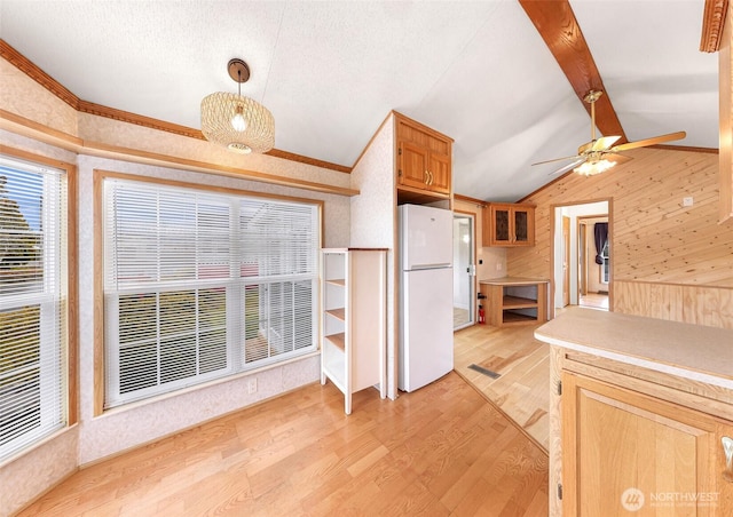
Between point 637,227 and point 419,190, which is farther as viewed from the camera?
point 637,227

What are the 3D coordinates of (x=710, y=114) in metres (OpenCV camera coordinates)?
(3.55, -1.48, 2.54)

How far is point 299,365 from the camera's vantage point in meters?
2.40

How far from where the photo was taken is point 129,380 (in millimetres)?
1705

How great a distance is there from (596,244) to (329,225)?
813 centimetres

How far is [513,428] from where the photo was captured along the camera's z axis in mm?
1872

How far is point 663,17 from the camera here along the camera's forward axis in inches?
61.7

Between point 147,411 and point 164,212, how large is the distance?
4.65 ft

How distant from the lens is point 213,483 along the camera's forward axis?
4.79ft

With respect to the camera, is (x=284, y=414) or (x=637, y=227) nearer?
(x=284, y=414)

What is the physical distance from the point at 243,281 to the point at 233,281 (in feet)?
0.26

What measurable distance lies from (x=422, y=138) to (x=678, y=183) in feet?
12.7

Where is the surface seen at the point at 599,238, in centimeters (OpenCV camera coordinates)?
(647, -56, 685)

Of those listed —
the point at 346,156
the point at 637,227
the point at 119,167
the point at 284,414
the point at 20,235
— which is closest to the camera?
the point at 20,235

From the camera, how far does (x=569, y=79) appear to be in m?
2.30

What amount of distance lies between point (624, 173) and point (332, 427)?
5.27m

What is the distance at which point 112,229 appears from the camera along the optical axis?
1624 mm

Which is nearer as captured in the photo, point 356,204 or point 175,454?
point 175,454

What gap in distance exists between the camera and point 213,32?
138 centimetres

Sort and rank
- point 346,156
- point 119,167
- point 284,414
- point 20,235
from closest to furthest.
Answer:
point 20,235 → point 119,167 → point 284,414 → point 346,156

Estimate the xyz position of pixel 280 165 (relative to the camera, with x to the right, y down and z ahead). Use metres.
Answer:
(-0.80, -0.86, 2.29)

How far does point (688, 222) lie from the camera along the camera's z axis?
330cm

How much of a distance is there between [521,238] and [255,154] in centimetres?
469
